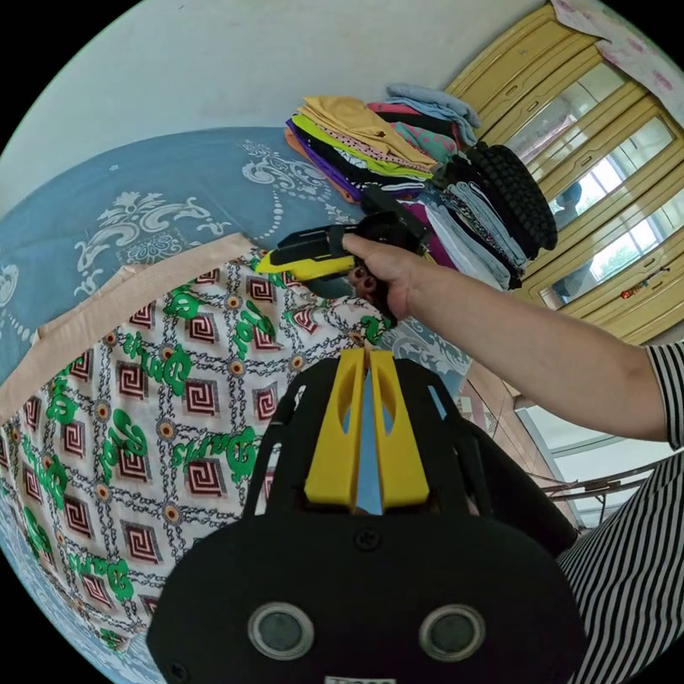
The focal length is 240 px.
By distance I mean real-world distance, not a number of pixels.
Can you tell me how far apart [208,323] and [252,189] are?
1.302ft

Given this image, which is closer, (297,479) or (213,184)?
(297,479)

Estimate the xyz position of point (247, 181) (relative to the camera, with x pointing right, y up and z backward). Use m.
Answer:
(-0.250, 0.412, -0.516)

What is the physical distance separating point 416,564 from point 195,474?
0.985 feet

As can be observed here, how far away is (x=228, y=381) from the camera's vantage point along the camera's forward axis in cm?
30.6

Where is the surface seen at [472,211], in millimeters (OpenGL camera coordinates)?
(517, 547, -801)

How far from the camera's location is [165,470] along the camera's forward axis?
0.222 m

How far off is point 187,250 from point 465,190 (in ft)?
3.269

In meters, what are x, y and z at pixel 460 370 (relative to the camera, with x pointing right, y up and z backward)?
(0.316, -0.073, -0.581)

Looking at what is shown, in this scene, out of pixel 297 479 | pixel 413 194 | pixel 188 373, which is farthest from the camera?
pixel 413 194

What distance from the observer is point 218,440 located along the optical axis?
10.49 inches

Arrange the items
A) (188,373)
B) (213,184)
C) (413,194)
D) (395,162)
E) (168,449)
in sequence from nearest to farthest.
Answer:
(168,449)
(188,373)
(213,184)
(395,162)
(413,194)

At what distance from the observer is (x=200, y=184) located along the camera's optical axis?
451 mm

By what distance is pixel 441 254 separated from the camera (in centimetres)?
65.8

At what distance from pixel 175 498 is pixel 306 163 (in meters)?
0.894

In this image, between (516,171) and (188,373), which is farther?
(516,171)

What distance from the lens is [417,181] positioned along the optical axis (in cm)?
68.5

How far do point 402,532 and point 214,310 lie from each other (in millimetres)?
367

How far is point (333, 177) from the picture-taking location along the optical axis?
2.105 feet

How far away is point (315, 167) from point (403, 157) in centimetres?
28.4

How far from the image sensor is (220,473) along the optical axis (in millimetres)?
248

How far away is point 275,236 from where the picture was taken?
469mm

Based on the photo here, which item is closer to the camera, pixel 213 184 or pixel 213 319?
pixel 213 319
